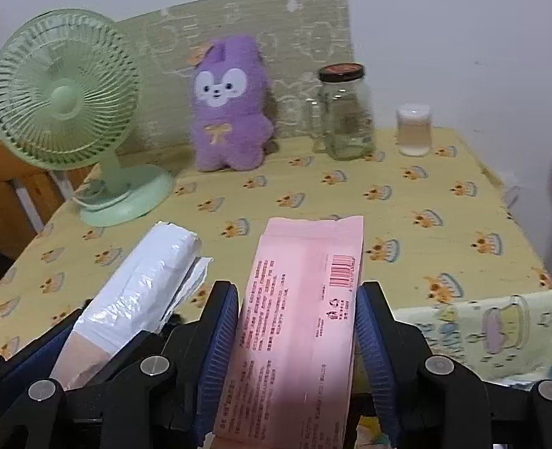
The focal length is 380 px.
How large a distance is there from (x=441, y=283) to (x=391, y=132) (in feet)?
1.268

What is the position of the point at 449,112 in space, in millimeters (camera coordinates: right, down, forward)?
(326, -208, 644)

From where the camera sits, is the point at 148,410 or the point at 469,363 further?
the point at 469,363

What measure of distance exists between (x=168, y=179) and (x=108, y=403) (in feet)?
1.917

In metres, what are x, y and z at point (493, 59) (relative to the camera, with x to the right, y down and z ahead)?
(0.399, -0.298, 0.573)

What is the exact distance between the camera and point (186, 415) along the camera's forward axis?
2.82 inches

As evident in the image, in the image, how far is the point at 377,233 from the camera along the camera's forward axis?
0.431 meters

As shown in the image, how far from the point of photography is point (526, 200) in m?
0.729

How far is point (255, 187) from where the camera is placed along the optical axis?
1.870 ft

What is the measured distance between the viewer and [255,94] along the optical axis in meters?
0.588

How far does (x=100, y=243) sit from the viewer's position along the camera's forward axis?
1.698ft

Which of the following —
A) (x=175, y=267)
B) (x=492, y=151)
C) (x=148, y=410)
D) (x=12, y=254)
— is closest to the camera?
(x=148, y=410)

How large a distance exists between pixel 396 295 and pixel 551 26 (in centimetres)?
61.5

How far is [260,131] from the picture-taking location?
0.603 meters

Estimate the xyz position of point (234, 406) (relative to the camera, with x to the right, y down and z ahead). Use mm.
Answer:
(-13, 55, 105)

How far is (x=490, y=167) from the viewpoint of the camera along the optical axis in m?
0.696

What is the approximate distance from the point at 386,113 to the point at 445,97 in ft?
0.387

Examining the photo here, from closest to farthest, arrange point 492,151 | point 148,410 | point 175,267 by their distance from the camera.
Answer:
point 148,410 → point 175,267 → point 492,151

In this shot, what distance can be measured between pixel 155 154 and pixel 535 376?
0.720 metres

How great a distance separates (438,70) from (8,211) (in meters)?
1.084

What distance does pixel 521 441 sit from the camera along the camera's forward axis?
0.062 m

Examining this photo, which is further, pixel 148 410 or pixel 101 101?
pixel 101 101

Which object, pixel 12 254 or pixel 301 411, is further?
pixel 12 254
